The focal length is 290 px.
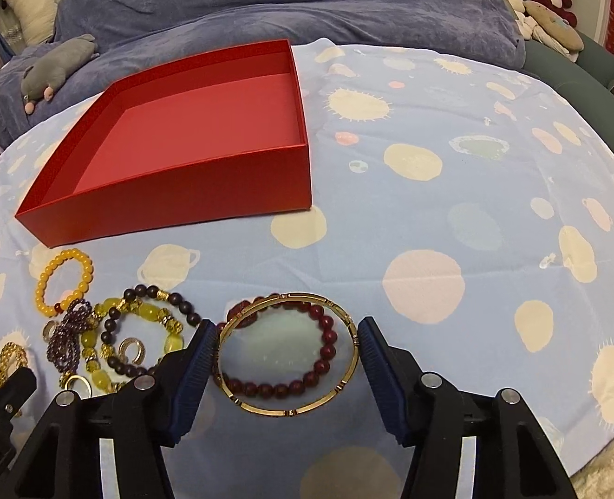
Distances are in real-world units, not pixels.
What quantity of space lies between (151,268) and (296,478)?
0.148 m

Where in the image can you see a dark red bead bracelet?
(328, 337)

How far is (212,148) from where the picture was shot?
229 millimetres

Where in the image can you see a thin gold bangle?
(286, 411)

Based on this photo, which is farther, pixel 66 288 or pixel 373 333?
pixel 66 288

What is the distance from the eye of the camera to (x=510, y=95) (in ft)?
0.959

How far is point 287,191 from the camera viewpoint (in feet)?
0.543

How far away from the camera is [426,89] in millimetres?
279

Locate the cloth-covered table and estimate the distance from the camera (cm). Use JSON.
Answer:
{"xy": [472, 221], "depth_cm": 17.3}

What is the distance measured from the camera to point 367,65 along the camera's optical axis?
0.318 metres

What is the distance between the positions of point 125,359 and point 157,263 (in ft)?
0.212

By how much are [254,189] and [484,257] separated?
148mm

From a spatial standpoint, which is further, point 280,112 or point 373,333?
point 280,112

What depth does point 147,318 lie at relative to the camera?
0.146 meters

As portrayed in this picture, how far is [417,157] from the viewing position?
0.209 m

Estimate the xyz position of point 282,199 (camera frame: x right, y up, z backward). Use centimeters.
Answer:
(-1.4, 3.0, -17.1)

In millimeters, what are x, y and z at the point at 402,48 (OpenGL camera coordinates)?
(162, 328, -369)

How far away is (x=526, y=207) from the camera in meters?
0.177

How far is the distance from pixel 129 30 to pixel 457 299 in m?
1.576

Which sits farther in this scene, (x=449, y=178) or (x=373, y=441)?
(x=449, y=178)
